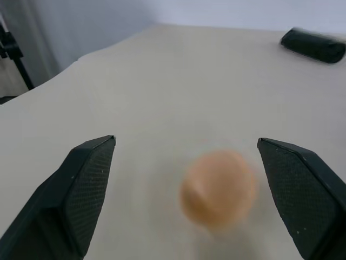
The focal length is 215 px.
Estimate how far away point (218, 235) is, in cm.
12.1
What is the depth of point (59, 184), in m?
0.061
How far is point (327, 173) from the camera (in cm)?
6.6
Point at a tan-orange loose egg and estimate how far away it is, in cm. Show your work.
Pixel: (218, 188)
Edge pixels: (194, 162), (241, 219)
Size in pixels = sqrt((241 - 194)^2 + (219 - 162)^2) = 74 px
True size: about 4.4 cm
Depth = focal length * true size / size in pixels = 215 * 4.4 / 74 = 12.8 cm
